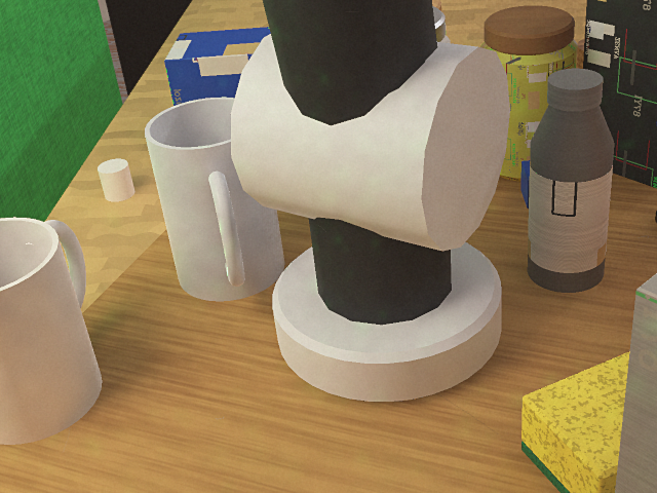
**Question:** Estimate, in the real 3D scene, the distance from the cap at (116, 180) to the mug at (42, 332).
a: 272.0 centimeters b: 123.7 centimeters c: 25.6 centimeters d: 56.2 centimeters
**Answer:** c: 25.6 centimeters

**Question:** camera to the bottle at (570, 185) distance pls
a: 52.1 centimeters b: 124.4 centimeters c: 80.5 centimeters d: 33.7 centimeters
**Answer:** a: 52.1 centimeters

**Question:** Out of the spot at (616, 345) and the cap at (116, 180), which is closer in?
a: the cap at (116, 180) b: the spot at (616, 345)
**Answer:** b: the spot at (616, 345)

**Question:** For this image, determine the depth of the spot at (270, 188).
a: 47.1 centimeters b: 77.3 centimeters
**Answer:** a: 47.1 centimeters

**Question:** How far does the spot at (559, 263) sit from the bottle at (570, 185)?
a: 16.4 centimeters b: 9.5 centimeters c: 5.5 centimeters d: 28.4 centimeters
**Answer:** c: 5.5 centimeters

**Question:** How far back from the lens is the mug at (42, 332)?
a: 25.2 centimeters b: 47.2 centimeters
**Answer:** b: 47.2 centimeters

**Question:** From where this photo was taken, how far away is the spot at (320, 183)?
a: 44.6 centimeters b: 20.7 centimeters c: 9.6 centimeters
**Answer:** a: 44.6 centimeters

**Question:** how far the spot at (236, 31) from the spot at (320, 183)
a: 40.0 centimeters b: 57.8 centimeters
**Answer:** a: 40.0 centimeters

